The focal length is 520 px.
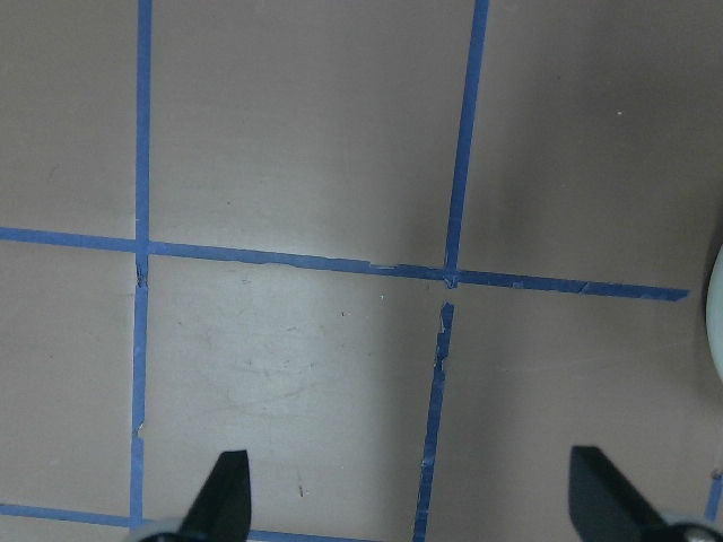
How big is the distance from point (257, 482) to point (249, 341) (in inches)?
4.81

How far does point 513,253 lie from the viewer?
1.311ft

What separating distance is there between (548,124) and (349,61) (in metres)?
0.15

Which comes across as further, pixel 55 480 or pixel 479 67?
pixel 55 480

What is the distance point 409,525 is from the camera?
1.446 feet

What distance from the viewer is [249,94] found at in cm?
38.3

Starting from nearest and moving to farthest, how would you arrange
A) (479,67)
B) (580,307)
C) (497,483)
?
(479,67)
(580,307)
(497,483)

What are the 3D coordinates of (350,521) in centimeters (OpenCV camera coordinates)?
(-1.2, 20.9, 44.1)

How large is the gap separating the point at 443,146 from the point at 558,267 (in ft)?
0.42

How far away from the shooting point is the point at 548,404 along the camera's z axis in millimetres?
420

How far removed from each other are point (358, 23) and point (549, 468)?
377mm

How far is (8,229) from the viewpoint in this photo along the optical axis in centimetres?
40.3

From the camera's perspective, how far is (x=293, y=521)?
44.2 cm

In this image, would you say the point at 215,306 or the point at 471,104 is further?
the point at 215,306

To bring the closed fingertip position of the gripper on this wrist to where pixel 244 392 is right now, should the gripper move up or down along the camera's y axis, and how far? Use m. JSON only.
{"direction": "down", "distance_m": 0.039}

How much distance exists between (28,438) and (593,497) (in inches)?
18.10

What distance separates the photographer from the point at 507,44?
0.37m

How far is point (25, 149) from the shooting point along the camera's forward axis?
1.288ft

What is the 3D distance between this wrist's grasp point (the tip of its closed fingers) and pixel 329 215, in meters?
0.26

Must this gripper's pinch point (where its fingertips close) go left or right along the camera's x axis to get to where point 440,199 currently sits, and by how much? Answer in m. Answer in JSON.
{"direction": "right", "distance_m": 0.044}

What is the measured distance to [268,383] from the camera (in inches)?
16.56

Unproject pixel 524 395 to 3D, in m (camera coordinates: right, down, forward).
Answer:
(0.128, 0.098, 0.419)

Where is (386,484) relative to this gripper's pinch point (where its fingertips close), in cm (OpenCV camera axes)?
(0.6, 11.8, 27.4)

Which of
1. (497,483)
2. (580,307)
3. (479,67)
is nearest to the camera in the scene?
(479,67)

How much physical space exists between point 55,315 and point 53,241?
0.195 ft

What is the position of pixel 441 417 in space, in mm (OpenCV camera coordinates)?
(62, 117, 423)

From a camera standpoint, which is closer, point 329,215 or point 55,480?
point 329,215
